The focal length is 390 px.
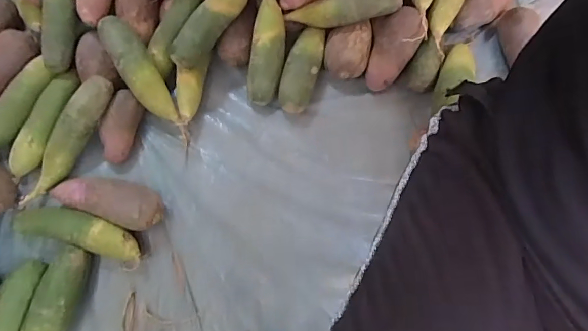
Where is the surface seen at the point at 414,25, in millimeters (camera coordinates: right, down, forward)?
(202, -235, 660)

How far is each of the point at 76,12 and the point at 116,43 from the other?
0.10 meters

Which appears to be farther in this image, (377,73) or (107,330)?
(377,73)

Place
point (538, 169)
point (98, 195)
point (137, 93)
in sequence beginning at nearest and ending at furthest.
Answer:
1. point (538, 169)
2. point (98, 195)
3. point (137, 93)

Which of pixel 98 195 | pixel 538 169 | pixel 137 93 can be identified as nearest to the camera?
pixel 538 169

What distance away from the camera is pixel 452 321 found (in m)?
0.30

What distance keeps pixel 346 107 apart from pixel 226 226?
29.7 centimetres

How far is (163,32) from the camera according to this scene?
67.7 centimetres

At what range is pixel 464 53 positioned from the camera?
69.5cm

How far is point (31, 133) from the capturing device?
63.7 cm

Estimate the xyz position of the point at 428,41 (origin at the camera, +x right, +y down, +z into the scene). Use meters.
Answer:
(0.236, -0.216, 0.688)

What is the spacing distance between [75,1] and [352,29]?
0.47m

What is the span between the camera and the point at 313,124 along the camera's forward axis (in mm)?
701

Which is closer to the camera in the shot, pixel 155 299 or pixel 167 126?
pixel 155 299

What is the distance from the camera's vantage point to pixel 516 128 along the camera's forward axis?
0.29 m

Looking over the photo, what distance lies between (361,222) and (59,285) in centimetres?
46.5

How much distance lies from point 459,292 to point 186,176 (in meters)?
0.48

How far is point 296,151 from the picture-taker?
68.7cm

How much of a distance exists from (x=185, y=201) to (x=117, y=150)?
0.15 m

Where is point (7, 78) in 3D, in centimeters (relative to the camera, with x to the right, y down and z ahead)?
(-48.2, -14.6, 66.1)

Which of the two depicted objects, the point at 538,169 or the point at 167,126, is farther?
the point at 167,126

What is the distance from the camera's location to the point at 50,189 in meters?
0.64

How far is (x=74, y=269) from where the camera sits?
0.59 m
